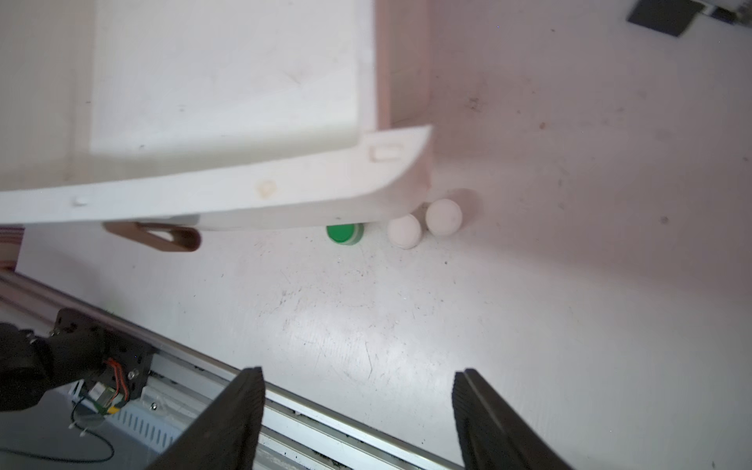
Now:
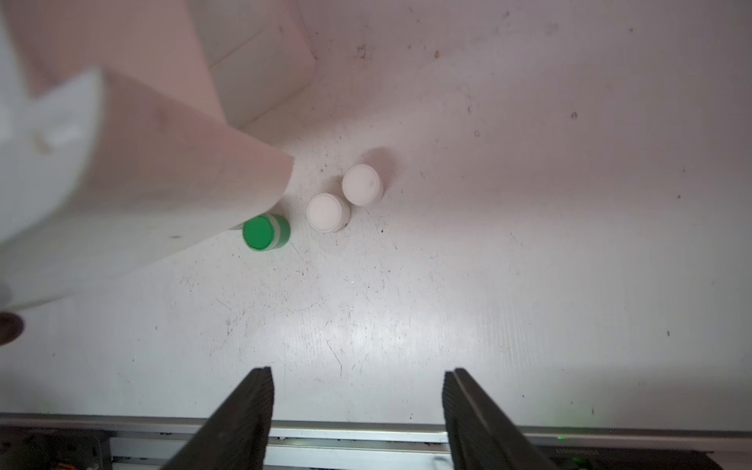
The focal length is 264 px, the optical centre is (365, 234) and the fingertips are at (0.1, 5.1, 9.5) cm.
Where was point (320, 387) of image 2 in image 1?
[347, 382]
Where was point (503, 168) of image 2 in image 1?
[578, 245]
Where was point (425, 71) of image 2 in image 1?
[527, 137]
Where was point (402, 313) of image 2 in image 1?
[443, 343]
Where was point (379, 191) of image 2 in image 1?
[458, 228]
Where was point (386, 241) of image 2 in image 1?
[447, 273]
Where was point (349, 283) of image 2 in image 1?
[401, 298]
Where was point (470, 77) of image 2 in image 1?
[569, 154]
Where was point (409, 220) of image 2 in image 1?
[474, 262]
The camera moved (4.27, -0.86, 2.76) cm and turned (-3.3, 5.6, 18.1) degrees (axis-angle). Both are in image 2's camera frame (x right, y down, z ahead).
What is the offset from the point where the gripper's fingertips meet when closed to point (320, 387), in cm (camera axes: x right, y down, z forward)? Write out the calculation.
In image 1: (347, 382)
Lens distortion: small, but non-square pixels can throw off triangulation
Depth by eye ≈ 27.1 cm
Right of the camera ≈ -4.5 cm
Down from the camera ≈ 14.7 cm
Offset = (right, down, depth) − fingertips = (-4.5, 14.7, 27.1) − (0.1, 5.1, 9.5) = (-4.6, 9.6, 17.6) cm
Between the fingers? no
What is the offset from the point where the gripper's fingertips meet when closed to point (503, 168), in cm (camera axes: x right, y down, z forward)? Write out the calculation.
In image 1: (578, 245)
Lens distortion: small
Without the rotation = (578, 245) rotated by (3.3, -5.6, -18.1) degrees = (531, 171)
Shift in x = 531 − 503 = 28 px
Pixels from centre = 531 − 365 = 166 px
Depth = (focal length × move right − pixels from centre × move ahead) ÷ shift = (264 × 4.27 − 166 × 2.76) ÷ 28 = (1127.28 − 458.16) ÷ 28 = 669.12 ÷ 28 = 23.9 cm
Right of the camera ≈ 12.5 cm
Down from the camera ≈ -5.7 cm
Offset = (right, down, depth) − fingertips = (12.5, -5.7, 23.9) − (0.1, 5.1, 9.5) = (12.4, -10.8, 14.4) cm
Between the fingers? no
